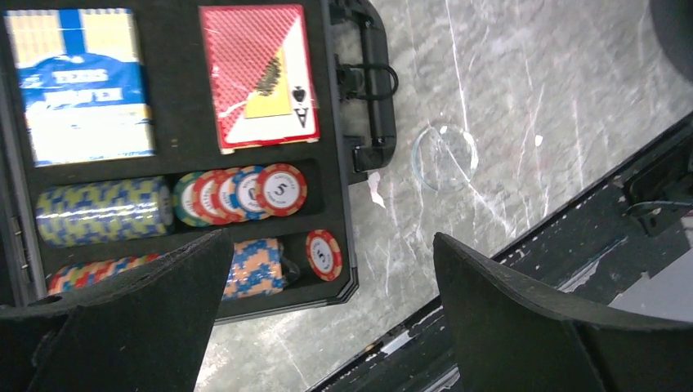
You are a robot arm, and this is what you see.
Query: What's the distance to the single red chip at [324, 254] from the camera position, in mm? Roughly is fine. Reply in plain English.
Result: It's 259 mm away.
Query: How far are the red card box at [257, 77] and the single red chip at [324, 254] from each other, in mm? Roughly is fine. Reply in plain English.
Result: That's roughly 131 mm.
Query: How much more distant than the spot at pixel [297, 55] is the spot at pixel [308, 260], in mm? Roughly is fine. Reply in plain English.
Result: It's 40 mm farther away.
